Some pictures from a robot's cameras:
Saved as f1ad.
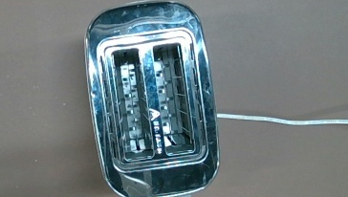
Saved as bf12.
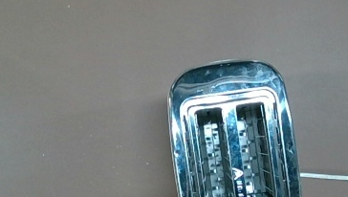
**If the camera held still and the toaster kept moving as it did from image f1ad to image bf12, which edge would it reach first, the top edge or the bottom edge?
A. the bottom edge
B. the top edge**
A. the bottom edge

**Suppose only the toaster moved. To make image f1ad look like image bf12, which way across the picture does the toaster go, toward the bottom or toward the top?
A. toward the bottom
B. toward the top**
A. toward the bottom

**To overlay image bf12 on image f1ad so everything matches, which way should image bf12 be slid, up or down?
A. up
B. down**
A. up

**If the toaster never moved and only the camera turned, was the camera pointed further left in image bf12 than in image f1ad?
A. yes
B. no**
A. yes

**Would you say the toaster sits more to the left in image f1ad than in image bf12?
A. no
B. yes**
B. yes

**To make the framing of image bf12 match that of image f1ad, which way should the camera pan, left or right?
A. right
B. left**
A. right

